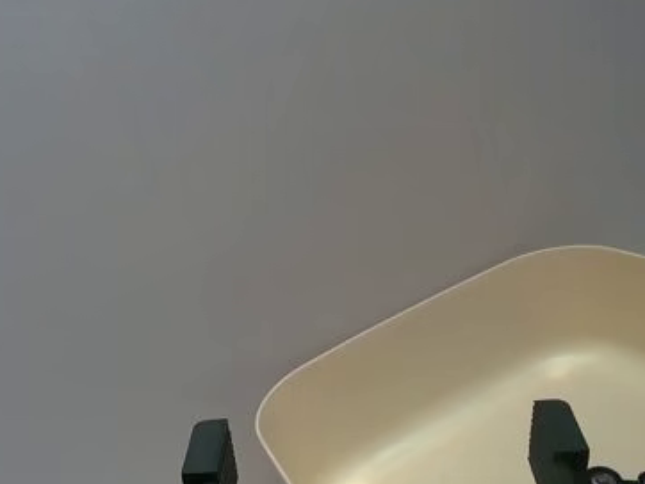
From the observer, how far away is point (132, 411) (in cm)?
36.6

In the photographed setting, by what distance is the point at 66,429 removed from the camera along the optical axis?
0.352 meters

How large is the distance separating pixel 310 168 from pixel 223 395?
0.441 ft

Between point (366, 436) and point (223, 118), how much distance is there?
195 millimetres

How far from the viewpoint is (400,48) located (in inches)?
15.21

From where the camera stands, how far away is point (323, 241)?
394 millimetres

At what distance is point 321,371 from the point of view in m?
0.388

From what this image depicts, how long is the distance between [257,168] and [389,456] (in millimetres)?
178

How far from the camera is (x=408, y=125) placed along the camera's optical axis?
401mm

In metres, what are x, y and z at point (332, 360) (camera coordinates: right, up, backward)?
(0.006, -0.067, -0.391)

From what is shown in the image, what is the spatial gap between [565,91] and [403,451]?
0.806ft

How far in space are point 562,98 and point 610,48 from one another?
1.88 inches

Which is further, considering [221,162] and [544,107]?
[544,107]

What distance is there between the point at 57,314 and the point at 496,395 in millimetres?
257

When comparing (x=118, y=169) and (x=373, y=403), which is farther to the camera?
(x=373, y=403)

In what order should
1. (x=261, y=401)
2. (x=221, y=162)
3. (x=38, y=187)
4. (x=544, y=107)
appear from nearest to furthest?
1. (x=38, y=187)
2. (x=221, y=162)
3. (x=261, y=401)
4. (x=544, y=107)

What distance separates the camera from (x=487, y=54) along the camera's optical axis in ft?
1.355

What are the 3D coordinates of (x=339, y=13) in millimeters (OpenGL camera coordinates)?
(9, 115, -366)

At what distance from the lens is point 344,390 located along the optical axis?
397mm

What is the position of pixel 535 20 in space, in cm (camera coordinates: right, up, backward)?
(12.6, 13.1, -42.3)

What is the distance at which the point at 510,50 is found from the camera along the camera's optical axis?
1.376 ft

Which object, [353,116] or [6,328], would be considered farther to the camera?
[353,116]

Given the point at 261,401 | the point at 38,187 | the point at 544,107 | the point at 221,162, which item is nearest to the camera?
the point at 38,187
